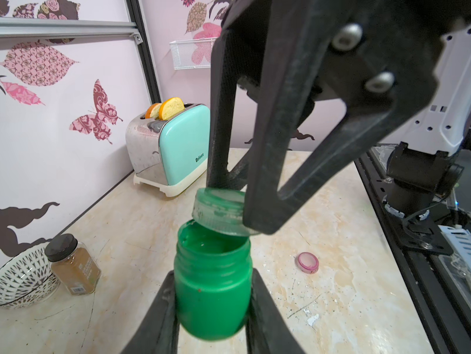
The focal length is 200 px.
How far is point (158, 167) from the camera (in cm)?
52.9
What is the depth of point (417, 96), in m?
0.067
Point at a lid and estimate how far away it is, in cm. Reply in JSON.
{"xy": [62, 245], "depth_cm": 32.4}
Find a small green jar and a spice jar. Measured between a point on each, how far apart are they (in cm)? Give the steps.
Small green jar: at (213, 261), depth ~ 6.8 cm
Spice jar: at (74, 267), depth ~ 32.6 cm
Difference across the image ~ 25.5 cm
Depth difference = 32.6 - 6.8 = 25.8 cm
Total distance = sqrt(difference across the image**2 + depth difference**2) = sqrt(25.5**2 + 25.8**2) = 36.3 cm
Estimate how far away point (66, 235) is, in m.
0.339
